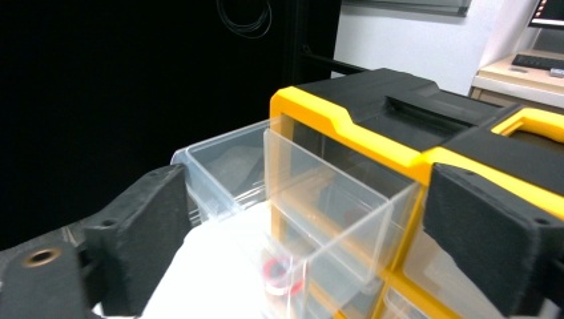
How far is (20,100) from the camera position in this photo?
100.9 cm

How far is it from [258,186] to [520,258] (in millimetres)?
202

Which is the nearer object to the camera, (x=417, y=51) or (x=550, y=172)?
(x=550, y=172)

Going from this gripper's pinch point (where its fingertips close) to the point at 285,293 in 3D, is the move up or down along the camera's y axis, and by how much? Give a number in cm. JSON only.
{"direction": "down", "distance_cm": 5.1}

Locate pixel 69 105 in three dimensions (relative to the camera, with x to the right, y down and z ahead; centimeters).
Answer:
(-81.7, -20.7, 110.8)

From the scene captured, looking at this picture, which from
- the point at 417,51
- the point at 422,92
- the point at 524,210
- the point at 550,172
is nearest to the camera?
the point at 524,210

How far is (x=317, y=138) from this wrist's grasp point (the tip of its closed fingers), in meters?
0.157

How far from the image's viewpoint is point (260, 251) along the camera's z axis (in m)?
0.129

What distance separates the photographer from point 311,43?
4.462 ft

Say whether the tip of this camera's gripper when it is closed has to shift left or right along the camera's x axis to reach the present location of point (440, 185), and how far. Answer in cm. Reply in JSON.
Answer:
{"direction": "right", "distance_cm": 4.3}

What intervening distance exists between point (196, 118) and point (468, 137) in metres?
1.436

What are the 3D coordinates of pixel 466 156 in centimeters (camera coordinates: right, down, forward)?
(9.9, -0.2, 15.4)

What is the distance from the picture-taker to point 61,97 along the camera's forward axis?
3.541 ft

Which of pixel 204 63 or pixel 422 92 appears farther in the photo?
pixel 204 63

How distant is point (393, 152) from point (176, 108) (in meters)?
1.367

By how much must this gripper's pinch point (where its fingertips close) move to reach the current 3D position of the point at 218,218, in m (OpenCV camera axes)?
(-0.041, 0.024, 0.037)

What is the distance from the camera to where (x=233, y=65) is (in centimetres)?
146.6

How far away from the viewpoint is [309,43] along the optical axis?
4.484 ft

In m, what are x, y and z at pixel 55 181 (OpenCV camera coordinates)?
(-0.950, 0.094, 1.204)

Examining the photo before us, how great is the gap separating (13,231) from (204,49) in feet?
3.658

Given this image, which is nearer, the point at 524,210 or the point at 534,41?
the point at 524,210

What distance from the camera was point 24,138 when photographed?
1.068 metres

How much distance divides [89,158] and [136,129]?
227 millimetres

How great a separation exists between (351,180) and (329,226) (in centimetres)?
5.1

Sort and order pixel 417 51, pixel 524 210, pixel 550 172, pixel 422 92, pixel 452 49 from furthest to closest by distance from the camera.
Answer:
pixel 417 51 → pixel 452 49 → pixel 422 92 → pixel 550 172 → pixel 524 210

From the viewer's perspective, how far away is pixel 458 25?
43.66 inches

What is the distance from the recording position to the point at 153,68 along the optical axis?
1236 mm
